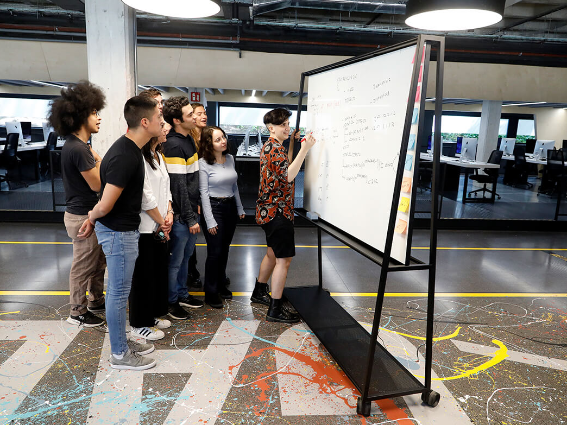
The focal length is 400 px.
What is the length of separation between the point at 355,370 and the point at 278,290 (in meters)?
0.95

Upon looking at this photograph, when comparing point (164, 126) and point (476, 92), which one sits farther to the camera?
point (476, 92)

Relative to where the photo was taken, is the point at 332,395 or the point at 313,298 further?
the point at 313,298

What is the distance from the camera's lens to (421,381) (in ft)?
8.14

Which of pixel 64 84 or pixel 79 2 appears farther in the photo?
pixel 64 84

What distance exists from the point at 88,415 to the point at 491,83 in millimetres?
7785

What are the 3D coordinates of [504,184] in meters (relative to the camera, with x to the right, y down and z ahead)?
(6.36, -0.81, 11.58)

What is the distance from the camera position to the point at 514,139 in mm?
12212

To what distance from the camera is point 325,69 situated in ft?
9.79

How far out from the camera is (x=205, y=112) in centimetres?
324

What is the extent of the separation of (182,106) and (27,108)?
1610cm

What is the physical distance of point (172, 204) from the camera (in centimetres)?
298

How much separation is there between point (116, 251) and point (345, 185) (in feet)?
4.77

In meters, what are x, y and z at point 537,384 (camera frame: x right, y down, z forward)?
(1.57, 1.06, 2.49)

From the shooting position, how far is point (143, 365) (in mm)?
2493

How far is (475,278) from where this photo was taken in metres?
4.32

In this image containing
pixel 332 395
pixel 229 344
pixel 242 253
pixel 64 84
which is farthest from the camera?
pixel 64 84

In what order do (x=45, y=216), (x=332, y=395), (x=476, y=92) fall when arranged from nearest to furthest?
(x=332, y=395)
(x=45, y=216)
(x=476, y=92)

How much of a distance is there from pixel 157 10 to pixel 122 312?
1847mm

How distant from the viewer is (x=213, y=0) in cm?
227

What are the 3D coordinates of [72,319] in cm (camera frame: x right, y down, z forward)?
(-158, 81, 302)

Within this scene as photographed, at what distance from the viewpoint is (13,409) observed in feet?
6.90

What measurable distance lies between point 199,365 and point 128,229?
0.98 metres
